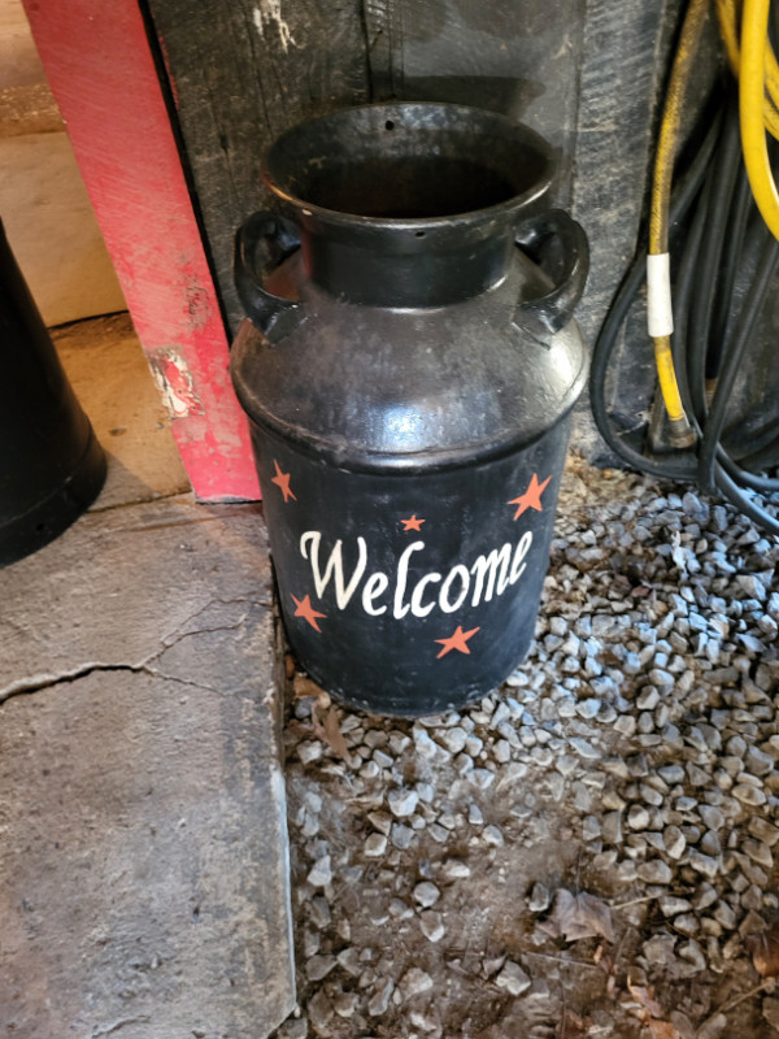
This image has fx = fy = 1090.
Q: Quick question, how long is the white tape on hose at pixel (658, 295)?
A: Around 0.094m, longest side.
Q: How long is the black milk can at pixel (408, 394) please?
A: I'd put the black milk can at pixel (408, 394) at 0.559m.
Q: Which is further into the scene, the milk can opening at pixel (408, 161) or the white tape on hose at pixel (658, 295)?
A: The white tape on hose is further.
Q: Can you tell me whether the milk can neck at pixel (407, 259) or the milk can opening at pixel (408, 161) is the bigger object?
A: Probably the milk can opening.
